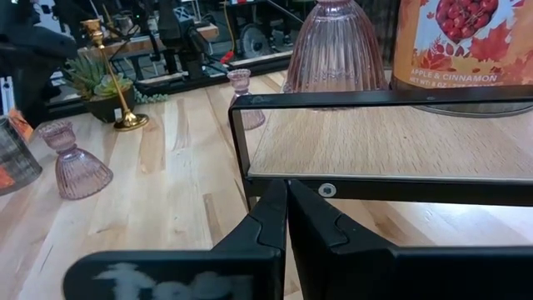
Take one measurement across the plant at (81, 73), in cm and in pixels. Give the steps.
Real size ~ 6.2 cm
Endpoints: (70, 67), (98, 82)
Size in the image = sqrt((98 - 70)**2 + (82 - 67)**2) = 32 px
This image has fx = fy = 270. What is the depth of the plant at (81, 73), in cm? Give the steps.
Distance from the camera = focal length * real size / size in the image = 270 * 6.2 / 32 = 52.3 cm
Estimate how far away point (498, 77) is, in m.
0.123
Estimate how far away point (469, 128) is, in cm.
12.7
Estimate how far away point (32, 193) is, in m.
0.380
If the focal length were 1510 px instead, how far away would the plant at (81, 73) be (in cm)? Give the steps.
Distance from the camera = focal length * real size / size in the image = 1510 * 6.2 / 32 = 292.6 cm
